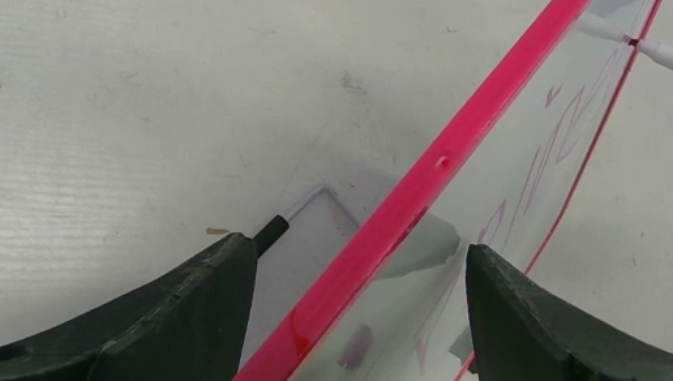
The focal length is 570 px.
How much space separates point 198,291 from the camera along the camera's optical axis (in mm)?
112

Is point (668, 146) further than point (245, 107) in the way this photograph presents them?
Yes

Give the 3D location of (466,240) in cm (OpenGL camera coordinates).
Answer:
(3.4, -1.3, -14.7)

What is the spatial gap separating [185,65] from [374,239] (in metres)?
0.255

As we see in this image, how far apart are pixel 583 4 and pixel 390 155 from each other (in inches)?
10.14

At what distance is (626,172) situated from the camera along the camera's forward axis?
50.2 centimetres

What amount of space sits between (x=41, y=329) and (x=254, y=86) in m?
0.167

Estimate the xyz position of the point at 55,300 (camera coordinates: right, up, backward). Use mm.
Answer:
(-131, -52, -273)

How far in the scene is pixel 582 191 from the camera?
1.537ft

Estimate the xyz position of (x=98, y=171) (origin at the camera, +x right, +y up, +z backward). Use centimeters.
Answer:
(-11.8, 0.9, -28.9)

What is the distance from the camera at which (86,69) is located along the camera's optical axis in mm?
293

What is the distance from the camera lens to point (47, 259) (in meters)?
0.274

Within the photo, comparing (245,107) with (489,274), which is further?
(245,107)

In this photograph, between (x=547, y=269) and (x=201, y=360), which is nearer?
(x=201, y=360)

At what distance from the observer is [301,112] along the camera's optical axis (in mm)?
348

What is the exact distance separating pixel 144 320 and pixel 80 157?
0.218 metres

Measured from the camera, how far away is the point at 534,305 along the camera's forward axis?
9.5 cm

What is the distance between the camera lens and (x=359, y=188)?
1.180 feet

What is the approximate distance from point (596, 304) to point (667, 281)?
111 mm

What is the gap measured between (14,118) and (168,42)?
0.281ft

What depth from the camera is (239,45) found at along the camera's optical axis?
13.15 inches

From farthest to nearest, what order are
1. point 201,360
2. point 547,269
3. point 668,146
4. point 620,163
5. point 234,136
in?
point 668,146, point 620,163, point 547,269, point 234,136, point 201,360

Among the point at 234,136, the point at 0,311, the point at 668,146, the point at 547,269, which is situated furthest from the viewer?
the point at 668,146
